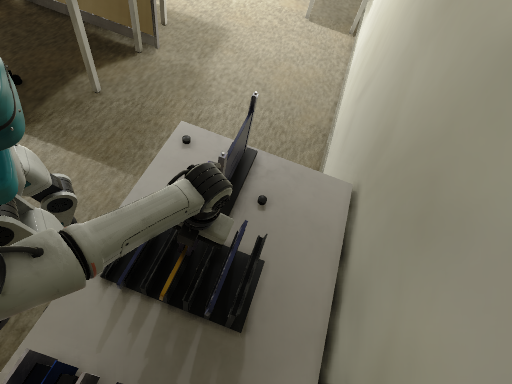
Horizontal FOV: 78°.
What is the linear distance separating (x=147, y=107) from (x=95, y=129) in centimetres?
36.4

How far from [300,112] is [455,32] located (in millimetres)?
1676

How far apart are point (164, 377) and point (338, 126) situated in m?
1.76

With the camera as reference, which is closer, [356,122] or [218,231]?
[218,231]

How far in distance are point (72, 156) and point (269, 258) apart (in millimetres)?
1492

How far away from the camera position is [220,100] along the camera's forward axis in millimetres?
2291

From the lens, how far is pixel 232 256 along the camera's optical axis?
0.68 m

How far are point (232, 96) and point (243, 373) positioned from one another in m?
1.99

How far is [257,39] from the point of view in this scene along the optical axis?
2.83m

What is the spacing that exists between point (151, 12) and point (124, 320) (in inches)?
89.27

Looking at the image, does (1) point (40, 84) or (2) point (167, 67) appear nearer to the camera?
(1) point (40, 84)

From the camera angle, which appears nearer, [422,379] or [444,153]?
[422,379]

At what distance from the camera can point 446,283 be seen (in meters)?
0.43

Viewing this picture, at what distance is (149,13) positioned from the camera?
2.28m

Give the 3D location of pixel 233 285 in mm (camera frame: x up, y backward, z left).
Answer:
(-234, -792, 56)

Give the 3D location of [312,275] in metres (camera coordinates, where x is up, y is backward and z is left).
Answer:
(-0.224, -0.848, -0.152)

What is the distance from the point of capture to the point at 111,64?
2.30 metres

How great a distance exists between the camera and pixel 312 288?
828 mm

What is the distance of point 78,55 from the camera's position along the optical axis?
7.524 ft

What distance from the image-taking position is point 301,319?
2.553ft

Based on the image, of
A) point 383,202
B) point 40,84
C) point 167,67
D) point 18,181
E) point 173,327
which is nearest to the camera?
point 173,327

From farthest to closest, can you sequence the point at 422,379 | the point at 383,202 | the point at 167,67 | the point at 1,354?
the point at 167,67 → the point at 1,354 → the point at 383,202 → the point at 422,379

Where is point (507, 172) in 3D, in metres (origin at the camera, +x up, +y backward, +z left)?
(0.024, -0.391, -0.311)
